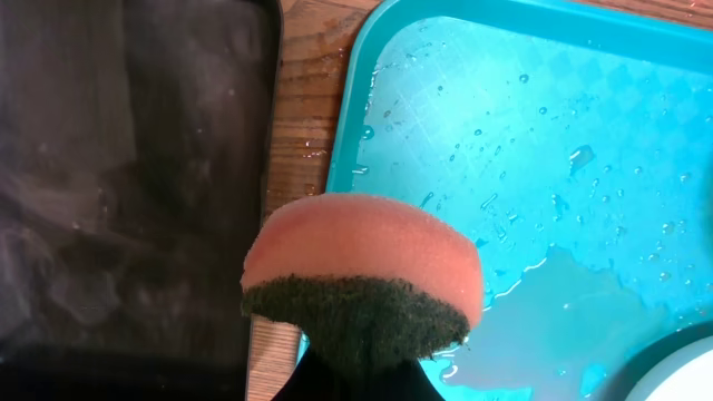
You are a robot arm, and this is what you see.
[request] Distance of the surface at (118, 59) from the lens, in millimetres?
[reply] 196mm
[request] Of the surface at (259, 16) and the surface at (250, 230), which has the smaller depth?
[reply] the surface at (259, 16)
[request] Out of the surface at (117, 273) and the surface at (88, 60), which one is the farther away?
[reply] the surface at (117, 273)
